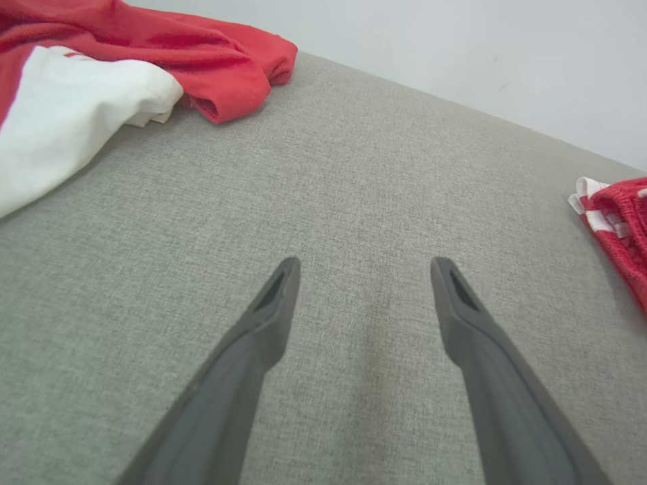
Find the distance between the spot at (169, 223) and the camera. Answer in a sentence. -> The camera is separated from the spot at (169, 223) by 0.163 m.
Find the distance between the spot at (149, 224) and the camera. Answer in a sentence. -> The camera is separated from the spot at (149, 224) by 0.161 m.
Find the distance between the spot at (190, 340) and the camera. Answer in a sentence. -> The camera is separated from the spot at (190, 340) by 0.135 m.
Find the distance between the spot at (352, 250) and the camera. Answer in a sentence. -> The camera is separated from the spot at (352, 250) by 0.169 m.
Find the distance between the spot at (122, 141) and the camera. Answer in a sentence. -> The camera is separated from the spot at (122, 141) by 0.192 m.
